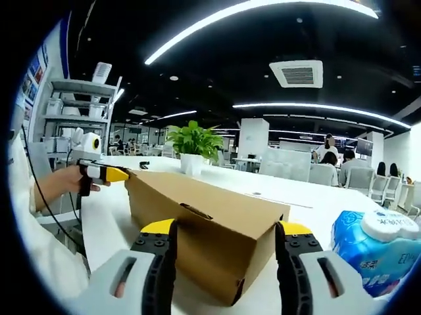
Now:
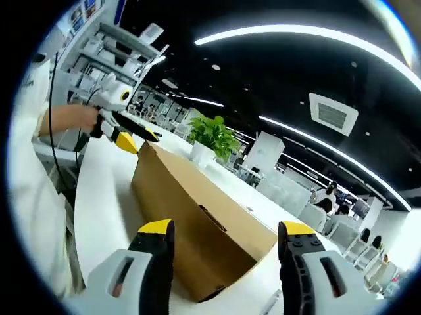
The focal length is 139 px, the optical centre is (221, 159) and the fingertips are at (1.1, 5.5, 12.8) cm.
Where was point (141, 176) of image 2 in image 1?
[137, 205]
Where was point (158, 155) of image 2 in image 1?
[141, 179]
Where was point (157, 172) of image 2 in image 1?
[149, 196]
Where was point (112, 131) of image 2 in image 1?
[99, 171]
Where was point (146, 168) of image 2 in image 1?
[137, 196]
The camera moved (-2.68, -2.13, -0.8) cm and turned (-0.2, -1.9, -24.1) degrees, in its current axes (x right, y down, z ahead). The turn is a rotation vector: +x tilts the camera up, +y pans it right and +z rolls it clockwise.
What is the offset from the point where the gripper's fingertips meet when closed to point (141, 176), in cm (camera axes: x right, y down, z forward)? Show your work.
In image 1: (137, 205)
Lens distortion: too large to triangulate
Depth by eye: about 24.3 cm
Right of the camera: about -16.1 cm
Down from the camera: about 3.3 cm
From the fingertips = (right, down, depth) - fingertips = (-16.1, 3.3, 24.3) - (1.1, 5.5, 12.8) = (-17.2, -2.2, 11.5) cm
Between the fingers? no
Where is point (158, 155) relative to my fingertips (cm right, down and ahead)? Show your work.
In image 1: (141, 179)
Lens distortion: too large to triangulate
Depth by eye: about 22.2 cm
Right of the camera: about -11.0 cm
Down from the camera: about -0.7 cm
From the fingertips = (right, down, depth) - fingertips = (-11.0, -0.7, 22.2) - (1.1, 5.5, 12.8) = (-12.1, -6.2, 9.4) cm
Between the fingers? no
